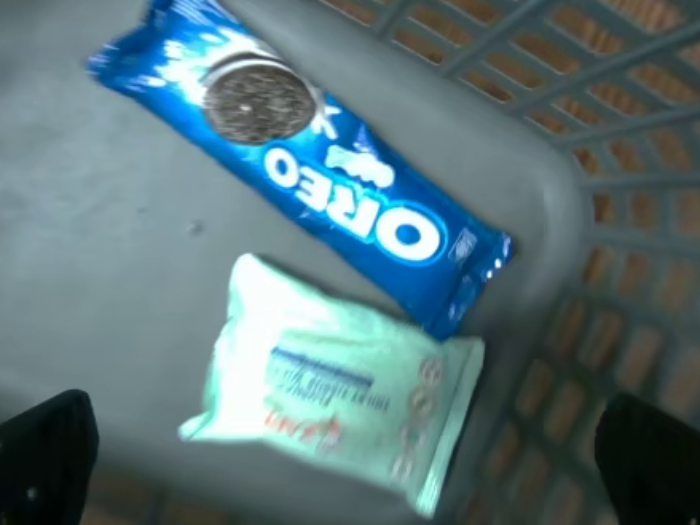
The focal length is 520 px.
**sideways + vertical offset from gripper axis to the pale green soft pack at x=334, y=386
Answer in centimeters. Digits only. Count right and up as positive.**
-0.4, -8.9

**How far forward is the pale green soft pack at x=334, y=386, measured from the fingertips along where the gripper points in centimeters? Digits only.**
10.8

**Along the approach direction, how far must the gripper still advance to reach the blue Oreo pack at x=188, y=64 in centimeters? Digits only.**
15.0

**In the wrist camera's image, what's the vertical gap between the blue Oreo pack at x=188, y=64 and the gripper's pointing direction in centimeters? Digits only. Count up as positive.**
+4.3

